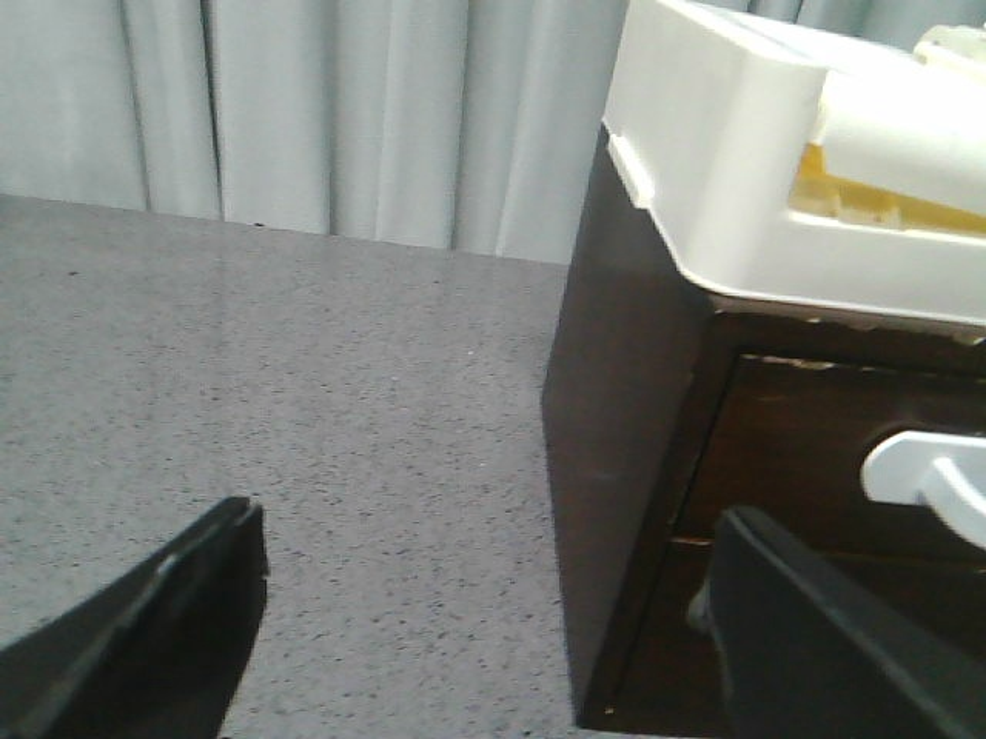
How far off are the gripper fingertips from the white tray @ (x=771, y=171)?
Approximately 16.4 cm.
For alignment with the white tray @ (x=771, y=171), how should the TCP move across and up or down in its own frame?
Right by 8.6 cm; up by 3.8 cm.
